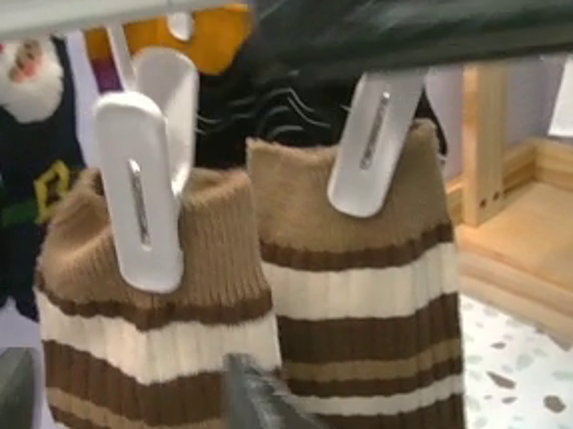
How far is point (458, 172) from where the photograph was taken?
0.864 metres

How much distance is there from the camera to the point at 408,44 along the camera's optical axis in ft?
0.284

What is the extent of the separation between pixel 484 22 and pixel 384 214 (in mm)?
116

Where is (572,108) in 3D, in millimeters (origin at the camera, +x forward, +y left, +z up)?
(651, -221, 82)

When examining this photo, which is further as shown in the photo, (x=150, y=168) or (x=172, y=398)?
(x=172, y=398)

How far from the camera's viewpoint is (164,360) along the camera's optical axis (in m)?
0.183

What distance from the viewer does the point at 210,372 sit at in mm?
186

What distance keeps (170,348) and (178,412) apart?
0.019 meters

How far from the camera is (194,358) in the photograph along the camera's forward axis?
0.184 meters

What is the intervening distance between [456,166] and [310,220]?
68.8 cm

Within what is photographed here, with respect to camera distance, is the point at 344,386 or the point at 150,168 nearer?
the point at 150,168

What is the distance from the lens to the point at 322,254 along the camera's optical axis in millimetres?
201

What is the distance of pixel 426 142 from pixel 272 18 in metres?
0.113

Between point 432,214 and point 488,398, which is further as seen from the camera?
point 488,398

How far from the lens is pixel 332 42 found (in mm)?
88

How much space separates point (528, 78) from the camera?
0.875m

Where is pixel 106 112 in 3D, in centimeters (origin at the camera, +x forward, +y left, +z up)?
(15.5, 3.6, 2.1)

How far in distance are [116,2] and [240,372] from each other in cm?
7.0

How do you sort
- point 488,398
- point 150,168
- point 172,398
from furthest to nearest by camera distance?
point 488,398
point 172,398
point 150,168

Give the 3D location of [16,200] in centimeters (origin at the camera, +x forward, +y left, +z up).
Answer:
(47.3, 16.9, 0.9)

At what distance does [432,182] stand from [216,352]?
6.9cm

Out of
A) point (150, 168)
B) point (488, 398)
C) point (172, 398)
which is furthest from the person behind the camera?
point (488, 398)

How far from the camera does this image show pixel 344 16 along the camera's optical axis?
8.6 cm
